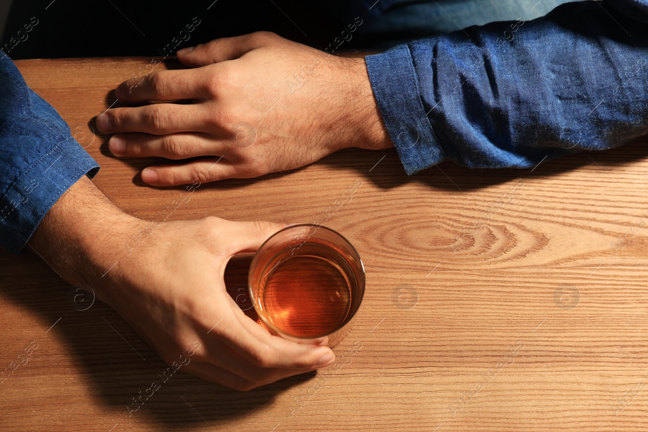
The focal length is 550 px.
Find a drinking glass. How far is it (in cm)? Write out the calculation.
Position in the image: (306, 284)
Opposite edges: (290, 227), (330, 346)
Size in the image = sqrt((330 - 290)^2 + (346 - 227)^2) = 126 px
Actual size ≈ 9.4 cm
Distance = focal length * actual size / size in the image = 550 * 9.4 / 126 = 41.0 cm
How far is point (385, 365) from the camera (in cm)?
41.8
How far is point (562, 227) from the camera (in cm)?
44.7
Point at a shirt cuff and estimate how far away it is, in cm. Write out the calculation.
Position in the image: (403, 108)
Opposite edges: (384, 52), (424, 168)
Size in the image = sqrt((424 - 384)^2 + (168 - 52)^2) = 123 px
Actual size ≈ 9.9 cm
Distance = focal length * actual size / size in the image = 550 * 9.9 / 123 = 44.3 cm
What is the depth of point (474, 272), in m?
0.44
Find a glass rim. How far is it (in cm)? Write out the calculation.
Position in the image: (254, 297)
Opposite edges: (252, 301), (363, 263)
Size in the image = sqrt((363 - 252)^2 + (301 - 263)^2) = 117 px
Actual size ≈ 8.0 cm
Distance = focal length * actual size / size in the image = 550 * 8.0 / 117 = 37.6 cm
